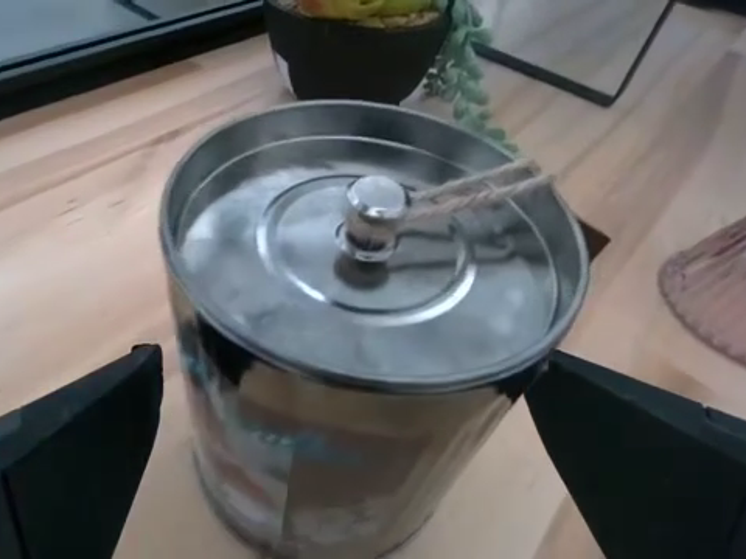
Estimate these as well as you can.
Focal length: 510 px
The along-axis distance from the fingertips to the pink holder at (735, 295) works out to 3.2 inches.
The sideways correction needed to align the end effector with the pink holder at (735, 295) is 6.1 inches right.
